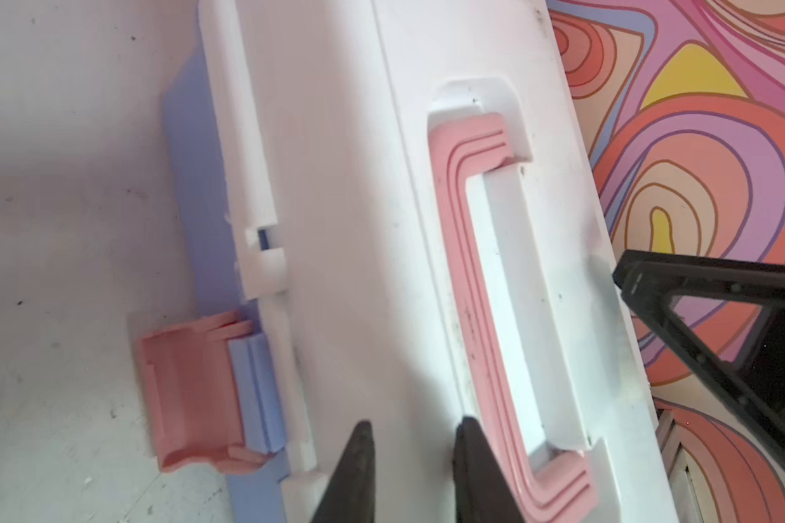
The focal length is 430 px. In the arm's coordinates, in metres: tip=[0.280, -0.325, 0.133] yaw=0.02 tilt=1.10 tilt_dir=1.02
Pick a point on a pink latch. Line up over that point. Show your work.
Pink latch: at (185, 398)
Where the gripper would land: (385, 448)
Error right in the image ≈ -0.012 m
Error up in the image ≈ 0.010 m
Image right, in the arm's axes = (cos(yaw), sin(yaw)) = (cos(0.02), sin(0.02)) = (1.000, 0.020)
Image up, in the arm's axes = (-sin(yaw), cos(yaw)) = (-0.020, 1.000)
Move = error right · image right + error up · image up = -0.012 · (1.000, 0.020) + 0.010 · (-0.020, 1.000) = (-0.012, 0.010) m
Target = tip + move = (0.280, -0.325) + (-0.012, 0.010) = (0.268, -0.315) m
Length of the move = √((-0.012)² + 0.010²) = 0.016 m
Lined up before the move (within 0.02 m)? 0.016 < 0.02, so yes
